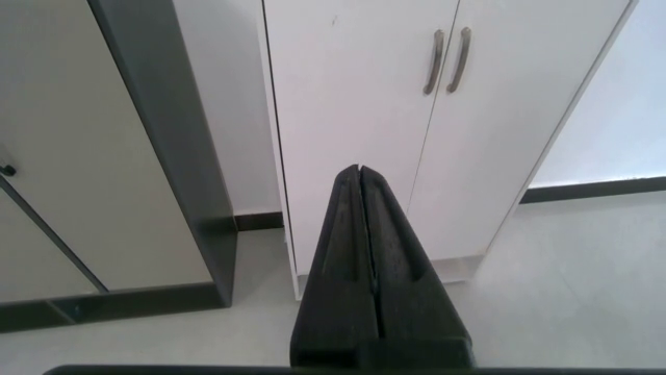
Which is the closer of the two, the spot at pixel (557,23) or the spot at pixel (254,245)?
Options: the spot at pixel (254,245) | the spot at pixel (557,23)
the spot at pixel (557,23)
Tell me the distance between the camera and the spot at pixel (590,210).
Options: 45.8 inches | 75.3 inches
45.8 inches
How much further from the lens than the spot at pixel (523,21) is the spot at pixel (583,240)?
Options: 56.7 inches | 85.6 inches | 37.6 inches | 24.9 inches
24.9 inches
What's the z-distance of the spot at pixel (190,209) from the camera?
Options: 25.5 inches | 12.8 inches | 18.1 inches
25.5 inches
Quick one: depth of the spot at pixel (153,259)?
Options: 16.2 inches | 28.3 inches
28.3 inches
